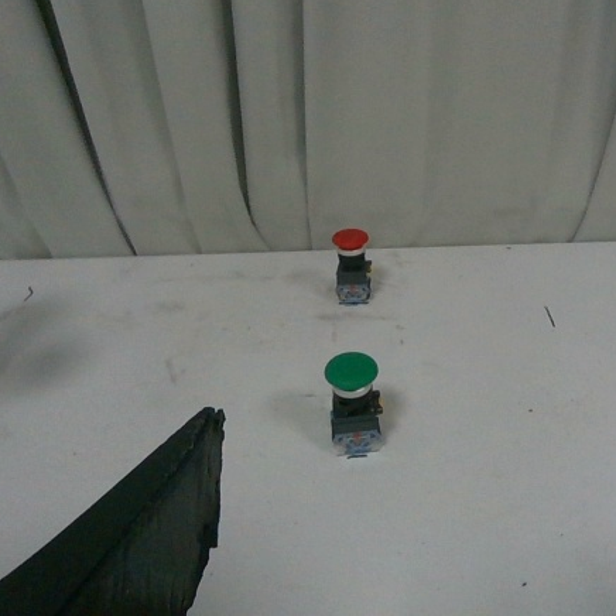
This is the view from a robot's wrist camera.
Question: Relative to the TCP, is the green button off to the right? Reply YES or NO.
Answer: NO

Question: Tell me how much farther the gripper must advance to line up with the green button. Measure in millimeters.
Answer: 233 mm

